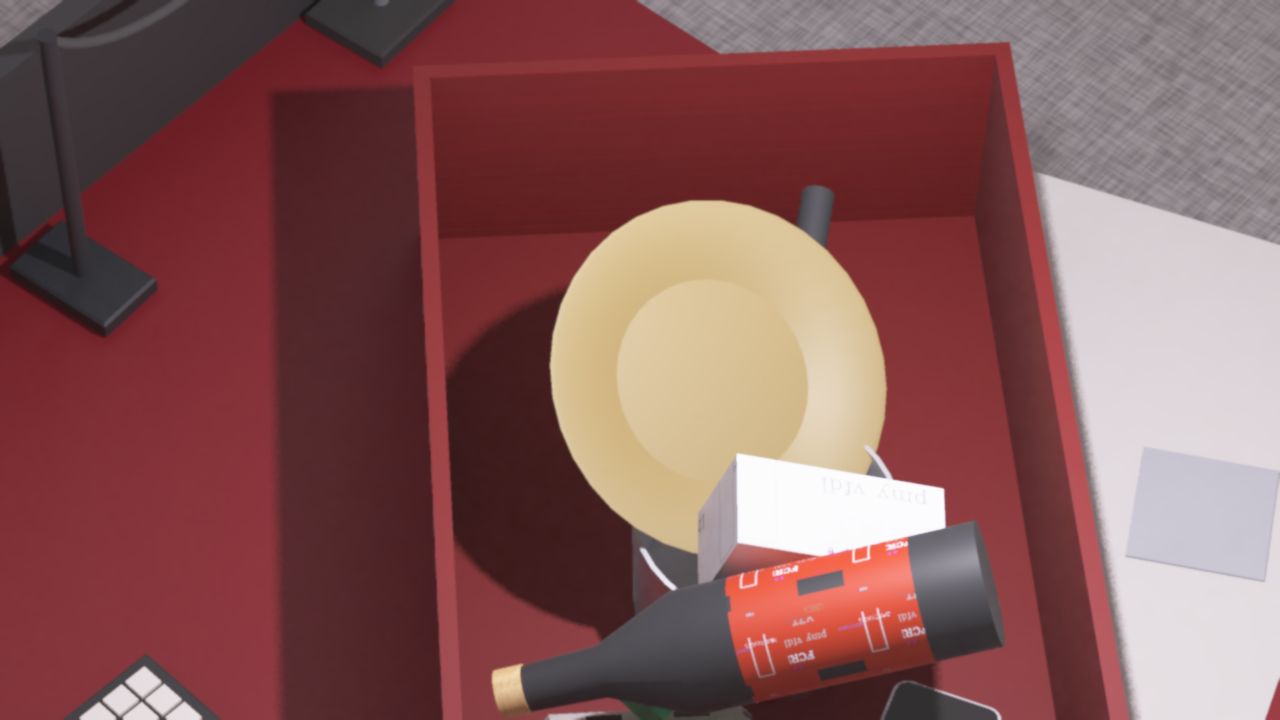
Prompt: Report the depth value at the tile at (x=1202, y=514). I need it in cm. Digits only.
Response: 256

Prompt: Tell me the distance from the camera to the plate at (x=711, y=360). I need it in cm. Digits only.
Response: 245

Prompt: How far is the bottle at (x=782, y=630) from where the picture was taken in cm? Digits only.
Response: 225

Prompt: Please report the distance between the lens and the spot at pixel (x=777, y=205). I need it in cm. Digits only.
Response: 269

